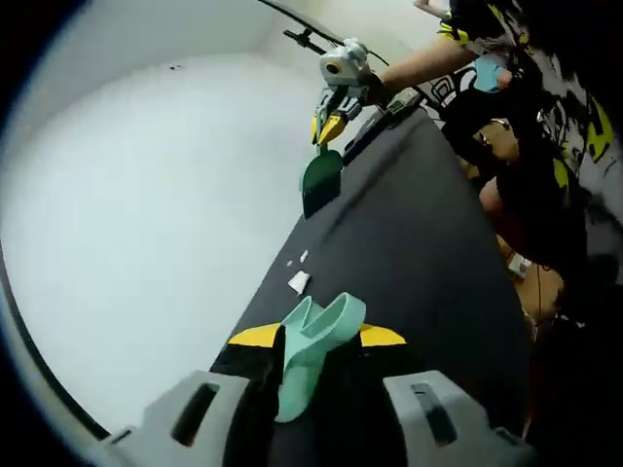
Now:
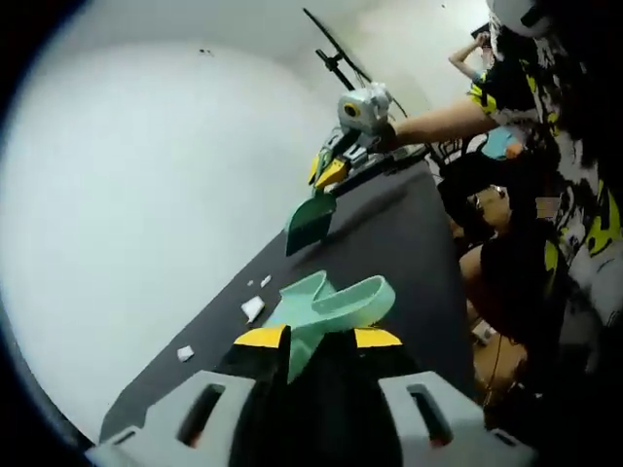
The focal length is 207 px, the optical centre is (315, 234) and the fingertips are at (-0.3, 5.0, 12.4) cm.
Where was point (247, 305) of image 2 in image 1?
[293, 280]
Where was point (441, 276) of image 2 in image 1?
[464, 219]
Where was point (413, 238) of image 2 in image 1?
[428, 181]
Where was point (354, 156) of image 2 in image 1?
[348, 107]
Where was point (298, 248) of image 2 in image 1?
[316, 210]
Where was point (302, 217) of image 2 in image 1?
[312, 176]
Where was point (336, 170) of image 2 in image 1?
[334, 124]
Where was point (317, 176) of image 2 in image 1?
[318, 134]
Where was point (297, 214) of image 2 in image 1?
[307, 174]
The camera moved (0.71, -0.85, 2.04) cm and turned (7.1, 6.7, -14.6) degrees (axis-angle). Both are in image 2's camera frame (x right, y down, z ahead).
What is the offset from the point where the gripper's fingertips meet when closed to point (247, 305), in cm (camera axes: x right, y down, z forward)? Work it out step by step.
Same point in image 1: (293, 280)
Lens distortion: small
Without the rotation = (293, 280) rotated by (-7.1, -6.7, 14.6) degrees = (252, 298)
Disparity in y = 298 - 305 = -7 px, too small to triangulate
Depth by eye ≈ 31.3 cm
Right of the camera ≈ -11.2 cm
Down from the camera ≈ 11.6 cm
From the fingertips = (right, down, depth) - fingertips = (-11.2, 11.6, 31.3) - (-0.3, 5.0, 12.4) = (-10.9, 6.6, 18.9) cm
Between the fingers? no
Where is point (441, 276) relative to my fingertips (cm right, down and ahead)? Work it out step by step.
Same point in image 1: (464, 219)
Lens distortion: too large to triangulate
Depth by eye ≈ 13.4 cm
Right of the camera ≈ 9.6 cm
Down from the camera ≈ 3.2 cm
From the fingertips = (right, down, depth) - fingertips = (9.6, 3.2, 13.4) - (-0.3, 5.0, 12.4) = (9.9, -1.8, 1.0) cm
Between the fingers? no
